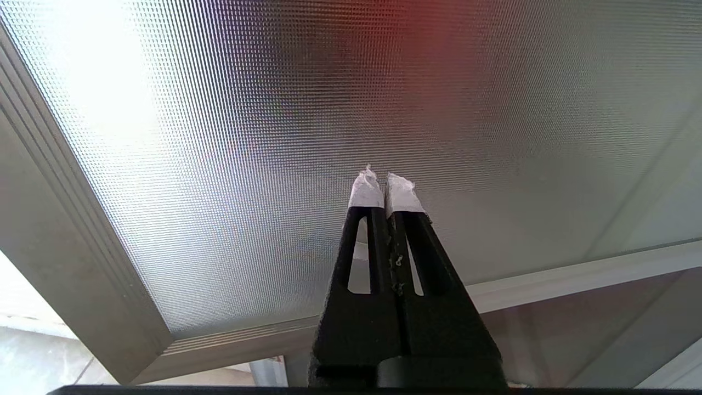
Find the distance between the spot at (34, 333) and the camera.
Answer:
115.8 centimeters
Can you estimate how far the spot at (34, 333) is from the spot at (44, 346)?
Answer:
7.4 centimeters
distance the spot at (60, 346) and the spot at (21, 367)
Answer:
9.9 centimeters
Could you estimate how far the spot at (21, 367) is from the camera?
Answer:
108.3 centimeters
What is the depth value of the spot at (61, 370)?
Answer:
107.9 centimeters
Let me know the depth of the spot at (60, 346).
Answer:
112.9 centimeters
